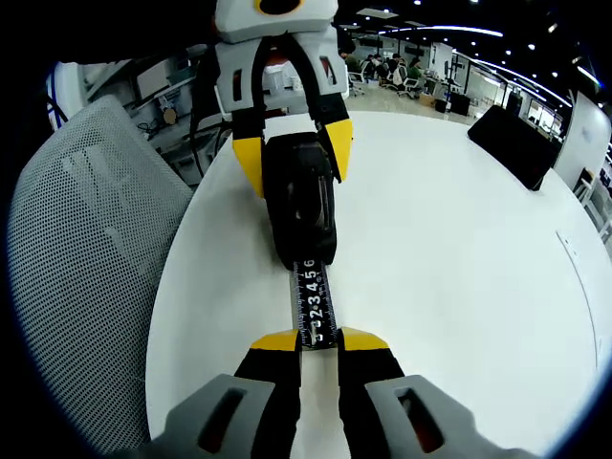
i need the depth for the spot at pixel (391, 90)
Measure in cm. I'd estimate 370 cm.
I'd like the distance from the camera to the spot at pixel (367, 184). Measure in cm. Roughly 23 cm from the viewpoint.
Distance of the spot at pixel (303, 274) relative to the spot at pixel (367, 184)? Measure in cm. Roughly 14 cm in a straight line.
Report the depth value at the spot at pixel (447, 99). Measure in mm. It's about 2949 mm away.
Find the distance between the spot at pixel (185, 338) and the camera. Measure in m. Approximately 0.12 m.
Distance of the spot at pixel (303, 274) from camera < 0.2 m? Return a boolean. true
